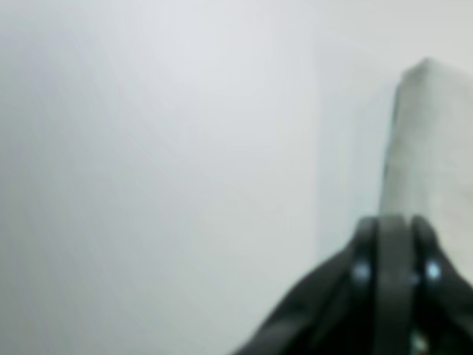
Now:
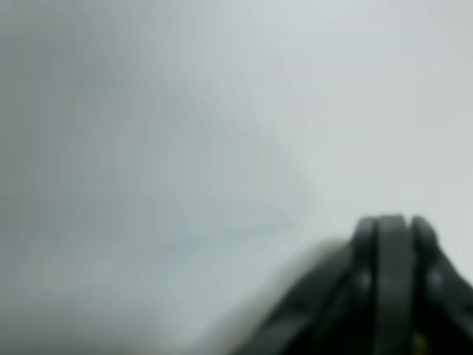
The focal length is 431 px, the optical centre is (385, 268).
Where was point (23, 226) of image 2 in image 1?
out of view
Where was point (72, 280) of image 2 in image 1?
out of view
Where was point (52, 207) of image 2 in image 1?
out of view
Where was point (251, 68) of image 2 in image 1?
[18, 158]
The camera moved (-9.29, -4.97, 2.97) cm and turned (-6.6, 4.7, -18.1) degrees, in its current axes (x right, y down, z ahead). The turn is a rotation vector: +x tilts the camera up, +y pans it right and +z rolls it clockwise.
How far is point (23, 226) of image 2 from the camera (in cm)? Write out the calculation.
Same point in image 1: out of view, so can't triangulate
Depth by eye: about 10.2 cm
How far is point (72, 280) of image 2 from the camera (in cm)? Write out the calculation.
Same point in image 1: out of view, so can't triangulate
Depth by eye: about 11.0 cm
